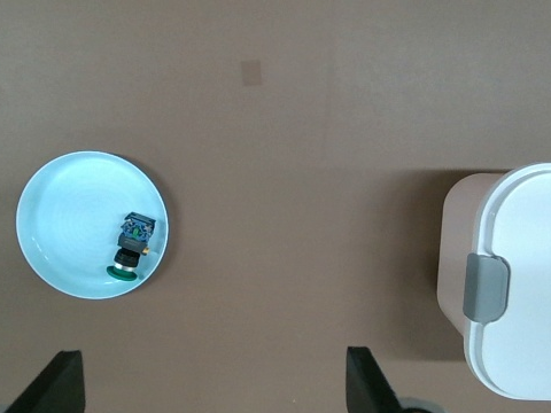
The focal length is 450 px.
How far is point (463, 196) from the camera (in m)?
0.482
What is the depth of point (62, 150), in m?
0.548
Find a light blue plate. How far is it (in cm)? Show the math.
Location: (77, 200)
Endpoints: (16, 225), (167, 225)
Size in pixels = 167 - 16 = 151 px
Physical size ≈ 18.3 cm
Depth = focal length * physical size / size in pixels = 450 * 18.3 / 151 = 54.5 cm
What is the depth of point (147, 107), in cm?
54.2
